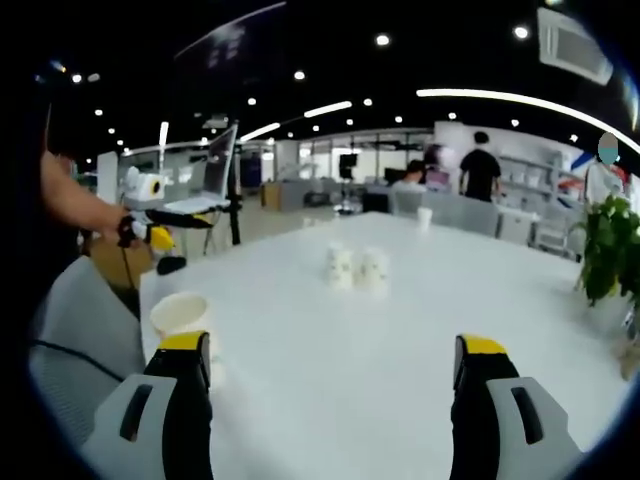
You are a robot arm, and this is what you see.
Along the camera's viewing axis, the surface at x=419, y=172 is 205 cm out.
The surface at x=274, y=187 sits 529 cm from the camera.
The surface at x=426, y=206 and the surface at x=256, y=135 are 589 cm apart.
